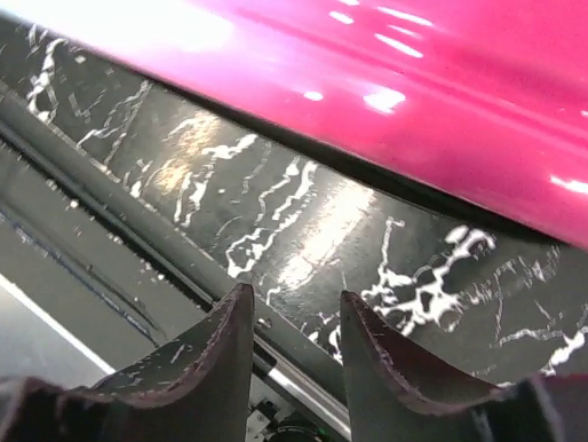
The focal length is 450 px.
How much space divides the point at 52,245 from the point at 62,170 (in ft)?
0.237

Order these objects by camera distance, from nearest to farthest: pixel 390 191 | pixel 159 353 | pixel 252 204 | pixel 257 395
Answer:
pixel 159 353
pixel 390 191
pixel 252 204
pixel 257 395

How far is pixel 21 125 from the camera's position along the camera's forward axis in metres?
0.390

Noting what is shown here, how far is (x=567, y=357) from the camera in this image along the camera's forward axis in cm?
31.1

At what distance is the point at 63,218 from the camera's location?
39.9 centimetres

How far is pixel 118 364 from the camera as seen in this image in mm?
421

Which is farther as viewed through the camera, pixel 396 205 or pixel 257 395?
pixel 257 395

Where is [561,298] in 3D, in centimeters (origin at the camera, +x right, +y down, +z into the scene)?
(18.5, 5.4, 30.3)

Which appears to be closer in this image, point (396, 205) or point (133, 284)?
point (396, 205)

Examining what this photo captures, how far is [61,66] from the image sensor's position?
0.364 m

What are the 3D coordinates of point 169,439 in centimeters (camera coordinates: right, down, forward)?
(-1.8, 3.1, 6.2)

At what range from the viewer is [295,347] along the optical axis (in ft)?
1.234

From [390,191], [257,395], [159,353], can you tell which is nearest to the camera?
[159,353]

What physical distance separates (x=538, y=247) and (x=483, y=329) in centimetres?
7.1

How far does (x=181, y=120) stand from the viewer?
1.139 ft

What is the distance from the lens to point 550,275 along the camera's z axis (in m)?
0.302

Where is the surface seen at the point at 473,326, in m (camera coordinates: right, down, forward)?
(0.132, 0.078, 0.325)

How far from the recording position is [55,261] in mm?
411

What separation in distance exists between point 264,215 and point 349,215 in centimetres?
6.6

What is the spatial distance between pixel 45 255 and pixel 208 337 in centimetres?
37.7

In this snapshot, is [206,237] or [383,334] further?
[206,237]

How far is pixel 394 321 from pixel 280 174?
0.141 m

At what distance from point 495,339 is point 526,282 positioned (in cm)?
4.9
